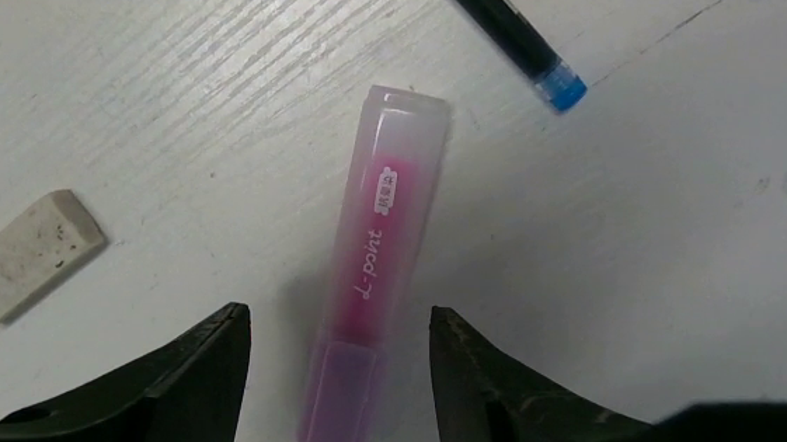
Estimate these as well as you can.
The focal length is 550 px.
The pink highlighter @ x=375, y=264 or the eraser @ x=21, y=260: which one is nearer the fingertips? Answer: The pink highlighter
